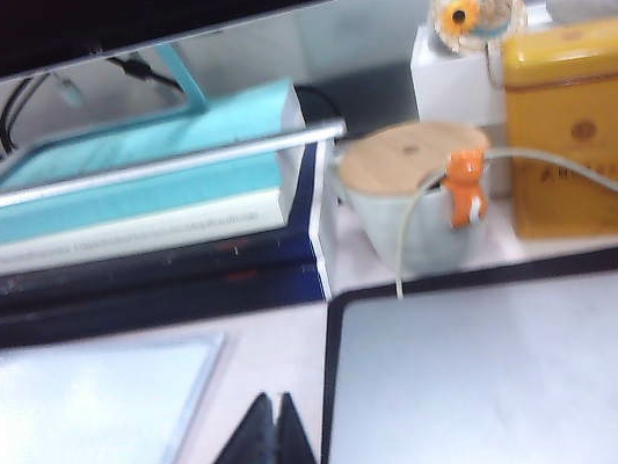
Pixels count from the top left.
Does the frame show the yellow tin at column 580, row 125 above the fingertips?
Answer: yes
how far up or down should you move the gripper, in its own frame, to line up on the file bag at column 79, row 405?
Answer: 20.4 cm down
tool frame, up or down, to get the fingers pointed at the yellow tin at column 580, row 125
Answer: down
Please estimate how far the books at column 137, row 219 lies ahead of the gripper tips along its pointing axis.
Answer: 25.6 cm
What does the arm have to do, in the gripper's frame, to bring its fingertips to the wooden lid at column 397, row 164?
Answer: 5.0 cm to the right, 8.5 cm down, 24.9 cm forward
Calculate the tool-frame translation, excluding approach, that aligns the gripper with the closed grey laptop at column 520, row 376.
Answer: 9.6 cm to the right, 11.8 cm down
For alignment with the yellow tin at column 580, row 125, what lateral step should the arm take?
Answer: 15.8 cm to the right
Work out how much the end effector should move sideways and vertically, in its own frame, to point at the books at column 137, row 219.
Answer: 13.6 cm to the left, 13.7 cm down
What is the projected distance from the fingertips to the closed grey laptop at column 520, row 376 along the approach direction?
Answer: 10.5 cm
